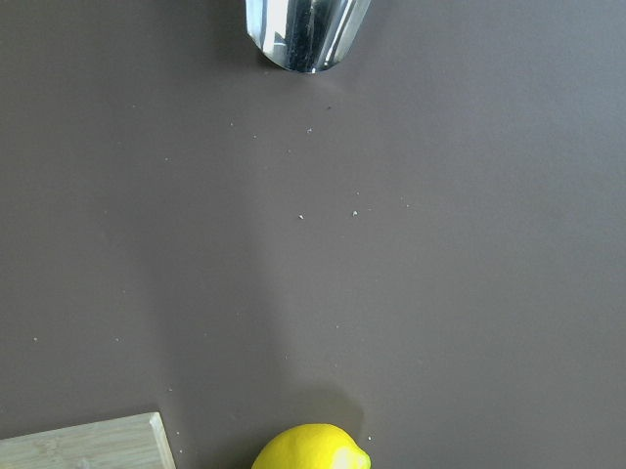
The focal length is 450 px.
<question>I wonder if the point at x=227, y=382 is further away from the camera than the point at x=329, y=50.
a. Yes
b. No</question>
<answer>a</answer>
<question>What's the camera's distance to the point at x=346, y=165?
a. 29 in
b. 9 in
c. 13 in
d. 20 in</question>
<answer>c</answer>
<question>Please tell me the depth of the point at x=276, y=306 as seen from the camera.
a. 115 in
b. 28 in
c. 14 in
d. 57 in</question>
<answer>c</answer>
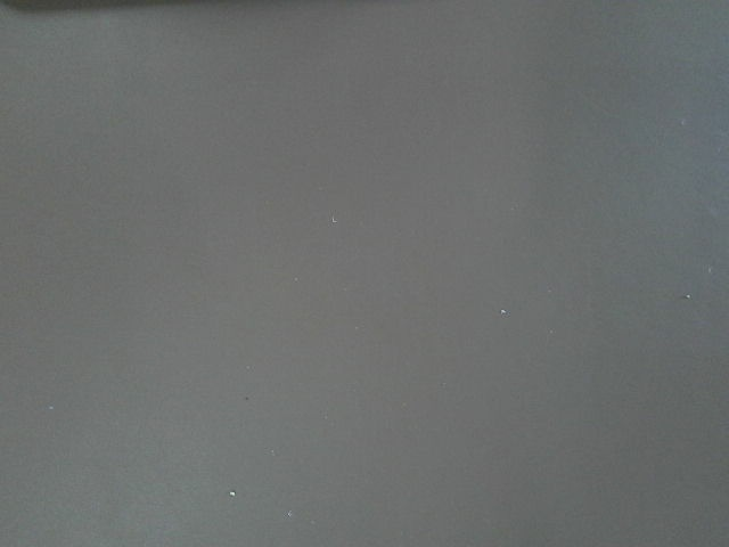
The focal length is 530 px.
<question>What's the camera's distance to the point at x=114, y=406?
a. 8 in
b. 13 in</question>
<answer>b</answer>
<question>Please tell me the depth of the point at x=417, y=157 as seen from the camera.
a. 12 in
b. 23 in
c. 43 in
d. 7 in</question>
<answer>a</answer>
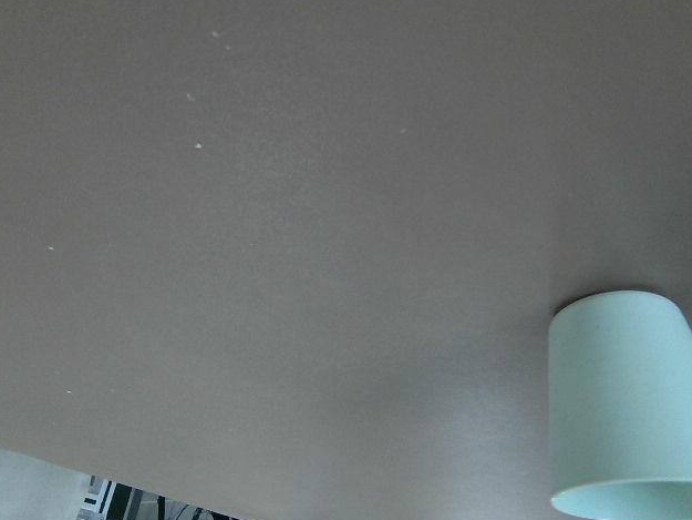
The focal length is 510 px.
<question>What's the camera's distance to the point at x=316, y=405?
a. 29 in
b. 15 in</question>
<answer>b</answer>
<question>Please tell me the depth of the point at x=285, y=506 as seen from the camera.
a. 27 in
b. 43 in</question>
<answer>a</answer>
